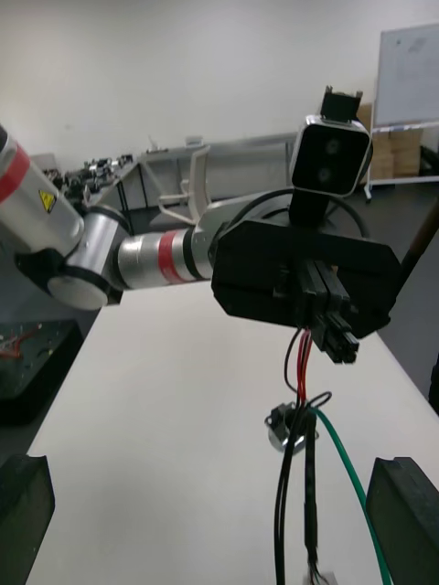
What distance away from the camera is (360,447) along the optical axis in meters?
0.574

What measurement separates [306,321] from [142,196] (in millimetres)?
5132

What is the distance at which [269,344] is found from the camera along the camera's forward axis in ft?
2.792

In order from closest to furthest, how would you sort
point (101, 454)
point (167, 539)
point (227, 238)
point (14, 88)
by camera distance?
point (227, 238), point (167, 539), point (101, 454), point (14, 88)

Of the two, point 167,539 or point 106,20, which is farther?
point 106,20

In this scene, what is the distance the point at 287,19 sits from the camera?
421.1cm

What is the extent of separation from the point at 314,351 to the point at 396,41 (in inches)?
175.61

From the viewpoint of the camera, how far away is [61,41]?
13.820ft

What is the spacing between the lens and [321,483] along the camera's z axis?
528mm

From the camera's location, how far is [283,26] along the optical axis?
4.238 meters

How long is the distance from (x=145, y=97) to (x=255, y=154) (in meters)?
1.606

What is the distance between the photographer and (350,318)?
235mm

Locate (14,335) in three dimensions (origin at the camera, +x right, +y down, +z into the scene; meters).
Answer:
(-1.222, 0.254, 2.179)

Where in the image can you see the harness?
[301,374]

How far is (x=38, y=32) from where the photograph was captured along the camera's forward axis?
4.162 meters

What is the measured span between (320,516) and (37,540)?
0.506 meters

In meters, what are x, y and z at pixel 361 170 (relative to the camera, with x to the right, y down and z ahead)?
(0.092, -0.077, 0.223)

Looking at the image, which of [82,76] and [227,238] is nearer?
[227,238]
